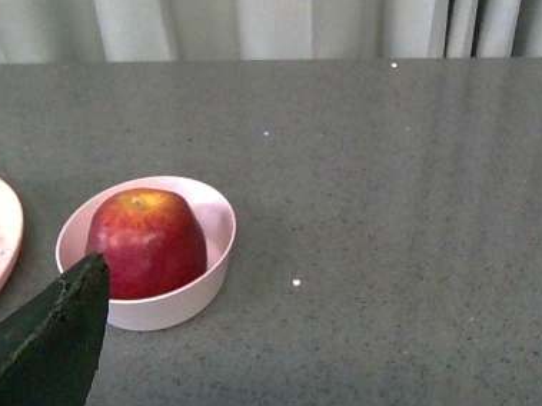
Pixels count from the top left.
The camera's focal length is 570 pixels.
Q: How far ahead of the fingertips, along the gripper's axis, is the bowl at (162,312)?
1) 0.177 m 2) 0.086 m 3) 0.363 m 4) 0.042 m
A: 1
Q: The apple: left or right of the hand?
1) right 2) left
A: 2
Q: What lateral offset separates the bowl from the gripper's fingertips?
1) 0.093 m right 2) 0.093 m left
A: 2
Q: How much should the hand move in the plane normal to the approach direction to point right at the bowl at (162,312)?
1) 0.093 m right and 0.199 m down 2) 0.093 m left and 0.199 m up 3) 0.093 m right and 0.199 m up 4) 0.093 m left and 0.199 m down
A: 4
